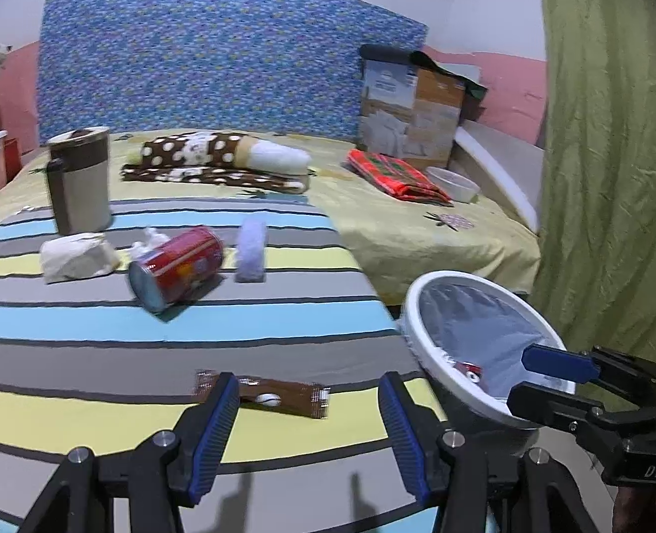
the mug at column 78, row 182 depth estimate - 269 mm
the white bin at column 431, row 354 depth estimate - 258 mm
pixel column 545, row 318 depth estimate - 865 mm
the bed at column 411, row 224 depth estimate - 753 mm
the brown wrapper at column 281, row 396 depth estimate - 190 mm
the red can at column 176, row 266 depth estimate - 232 mm
